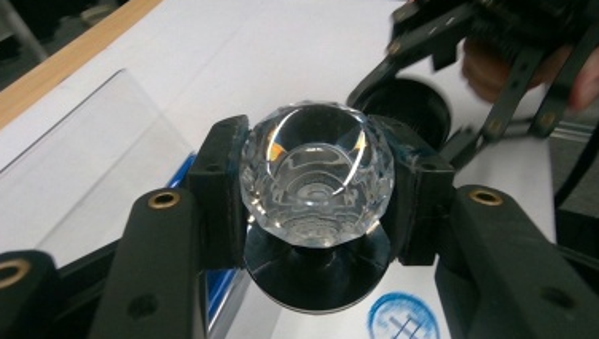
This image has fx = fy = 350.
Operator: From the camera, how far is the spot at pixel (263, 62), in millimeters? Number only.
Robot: 389
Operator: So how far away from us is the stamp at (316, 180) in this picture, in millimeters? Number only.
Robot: 94
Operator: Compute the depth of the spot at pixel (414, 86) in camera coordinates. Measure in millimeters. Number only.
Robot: 197
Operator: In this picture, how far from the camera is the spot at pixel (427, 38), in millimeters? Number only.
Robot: 200
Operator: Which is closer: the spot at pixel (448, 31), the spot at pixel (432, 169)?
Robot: spot at pixel (432, 169)
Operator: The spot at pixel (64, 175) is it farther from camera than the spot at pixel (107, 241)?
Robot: nope
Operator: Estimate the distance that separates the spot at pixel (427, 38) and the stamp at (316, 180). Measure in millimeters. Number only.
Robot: 149
